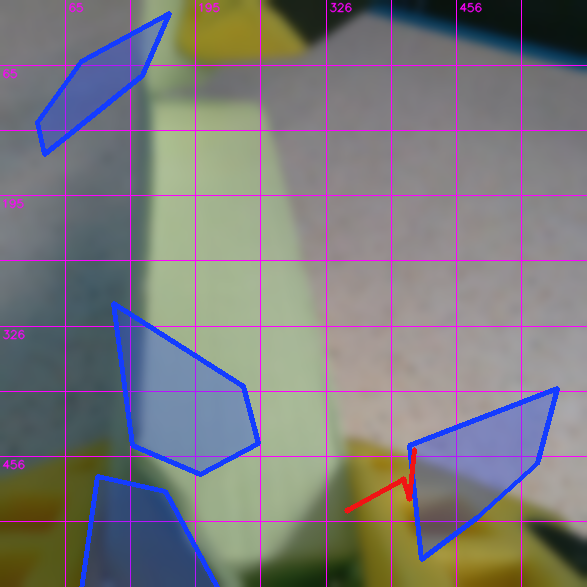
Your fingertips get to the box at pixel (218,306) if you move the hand 0.003 m to the left, 0.026 m up and 0.019 m forward.
